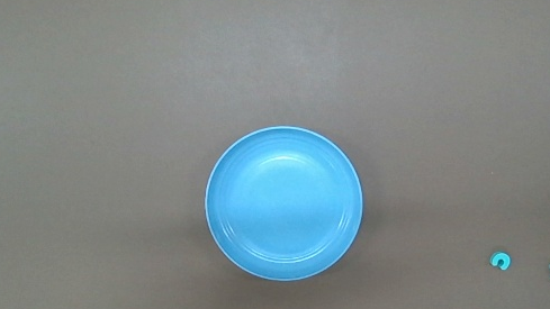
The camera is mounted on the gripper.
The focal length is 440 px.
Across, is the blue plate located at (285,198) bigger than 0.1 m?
Yes.
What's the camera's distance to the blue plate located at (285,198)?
The depth is 56.4 cm.
